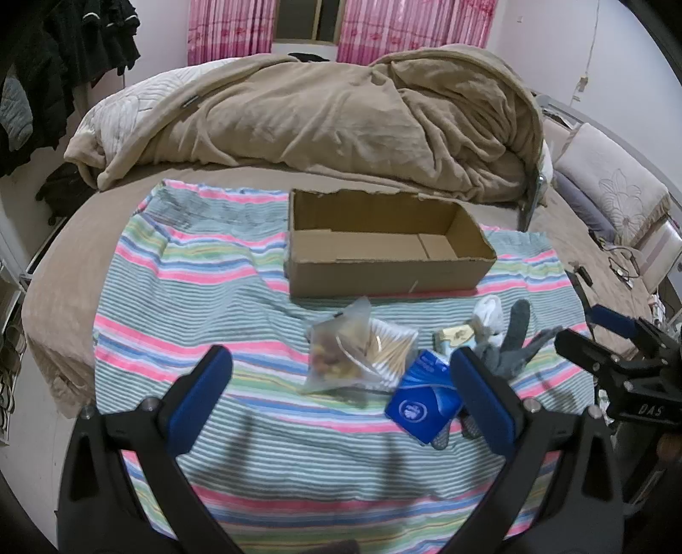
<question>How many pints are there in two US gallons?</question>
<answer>16 pints</answer>
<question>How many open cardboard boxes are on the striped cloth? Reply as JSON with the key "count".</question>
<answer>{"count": 1}</answer>
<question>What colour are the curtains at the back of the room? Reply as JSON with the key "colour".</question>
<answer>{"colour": "pink"}</answer>
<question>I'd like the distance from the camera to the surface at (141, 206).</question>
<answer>~31.0 centimetres</answer>
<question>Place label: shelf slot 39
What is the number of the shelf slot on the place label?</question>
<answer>Slot 39</answer>
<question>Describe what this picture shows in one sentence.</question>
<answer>Dark gripper jaws with blue pads are in front of a bed covered with a striped cloth, on which lie an open cardboard box, a clear plastic bag, a blue packet and a grey glove.</answer>
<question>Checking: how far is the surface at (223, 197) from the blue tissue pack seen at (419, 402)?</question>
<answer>~38.7 centimetres</answer>
